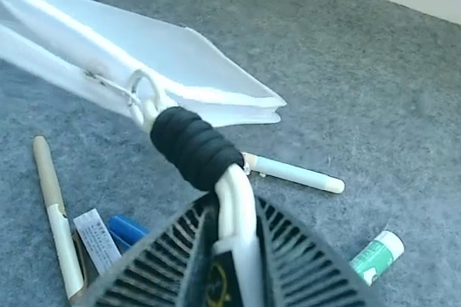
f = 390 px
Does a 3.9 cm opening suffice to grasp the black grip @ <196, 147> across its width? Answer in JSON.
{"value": true}
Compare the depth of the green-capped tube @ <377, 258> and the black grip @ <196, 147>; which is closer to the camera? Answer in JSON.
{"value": "black grip"}
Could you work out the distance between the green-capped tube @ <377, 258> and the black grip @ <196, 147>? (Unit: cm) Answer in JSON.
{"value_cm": 19.3}
